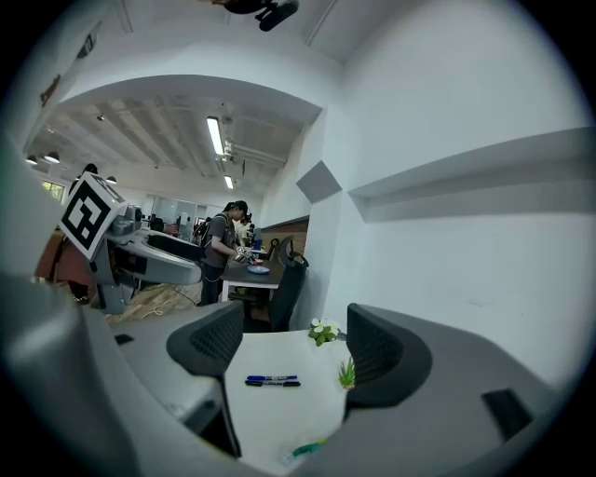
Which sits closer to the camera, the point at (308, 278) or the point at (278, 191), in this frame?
The point at (308, 278) is closer.
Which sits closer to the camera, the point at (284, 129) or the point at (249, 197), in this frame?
The point at (284, 129) is closer.
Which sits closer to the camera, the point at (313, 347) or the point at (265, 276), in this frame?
The point at (313, 347) is closer.
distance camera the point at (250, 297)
It's 1.10 meters away.
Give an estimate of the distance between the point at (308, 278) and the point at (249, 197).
approx 4.44 meters
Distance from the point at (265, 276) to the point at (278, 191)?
Close to 1.98 meters.
